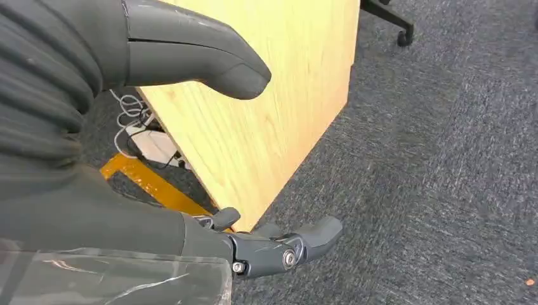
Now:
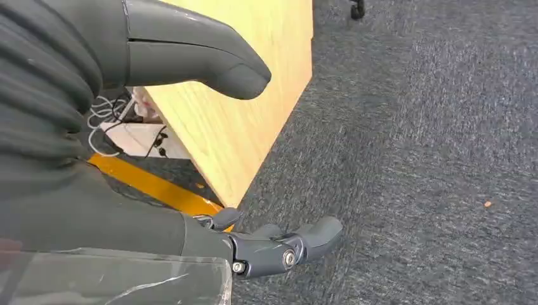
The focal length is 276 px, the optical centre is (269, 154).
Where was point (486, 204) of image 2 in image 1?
[529, 282]
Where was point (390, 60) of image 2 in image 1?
[434, 96]
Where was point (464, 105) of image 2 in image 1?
[514, 160]
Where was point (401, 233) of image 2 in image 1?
[422, 297]
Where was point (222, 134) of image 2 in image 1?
[241, 163]
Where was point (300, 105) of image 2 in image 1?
[329, 132]
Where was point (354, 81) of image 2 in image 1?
[391, 114]
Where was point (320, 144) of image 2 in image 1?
[345, 179]
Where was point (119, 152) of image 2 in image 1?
[140, 158]
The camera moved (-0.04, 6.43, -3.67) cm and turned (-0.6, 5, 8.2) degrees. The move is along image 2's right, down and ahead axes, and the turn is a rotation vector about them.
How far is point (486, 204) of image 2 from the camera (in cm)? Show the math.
In image 1: (529, 282)
Lens distortion: small
Without the rotation = (529, 282) rotated by (0.6, -5, -8.2) degrees = (500, 235)
Shift in y = 235 - 204 = 31 px
Pixels from centre = 235 - 154 = 81 px
Depth = (focal length * move down - pixels from centre * move ahead) / shift = (276 * 6.43 - 81 * (-3.67)) / 31 = (1774.68 - (-297.27)) / 31 = 2071.95 / 31 = 66.8 cm
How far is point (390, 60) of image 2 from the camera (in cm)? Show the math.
In image 1: (434, 96)
Lens distortion: small
Without the rotation = (434, 96) rotated by (0.6, -5, -8.2) degrees = (394, 75)
Shift in y = 75 - 60 = 15 px
Pixels from centre = 75 - 154 = -79 px
Depth = (focal length * move down - pixels from centre * move ahead) / shift = (276 * 6.43 - (-79) * (-3.67)) / 15 = (1774.68 - 289.93) / 15 = 1484.75 / 15 = 99.0 cm
